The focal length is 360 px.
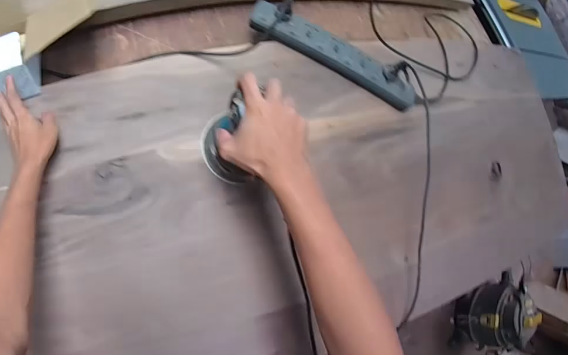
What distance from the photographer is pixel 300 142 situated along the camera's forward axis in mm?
422

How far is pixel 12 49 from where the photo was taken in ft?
1.350

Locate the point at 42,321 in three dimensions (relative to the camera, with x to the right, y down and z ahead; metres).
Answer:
(-0.347, 0.213, 0.413)

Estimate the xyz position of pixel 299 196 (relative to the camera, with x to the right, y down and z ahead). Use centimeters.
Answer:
(1.7, 2.0, 38.5)

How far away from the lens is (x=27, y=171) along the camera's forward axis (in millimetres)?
388

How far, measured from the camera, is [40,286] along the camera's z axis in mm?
425

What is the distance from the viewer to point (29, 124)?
409 millimetres

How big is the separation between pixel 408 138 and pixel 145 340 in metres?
0.583

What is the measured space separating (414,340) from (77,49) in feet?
5.603

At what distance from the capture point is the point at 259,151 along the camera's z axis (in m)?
0.407

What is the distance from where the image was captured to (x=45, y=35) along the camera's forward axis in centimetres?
42.9

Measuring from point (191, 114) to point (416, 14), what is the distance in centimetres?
67.9

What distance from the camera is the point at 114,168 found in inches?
19.92

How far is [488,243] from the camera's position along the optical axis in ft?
2.434

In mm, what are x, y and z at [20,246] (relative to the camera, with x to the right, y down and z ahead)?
(-285, 72, 313)
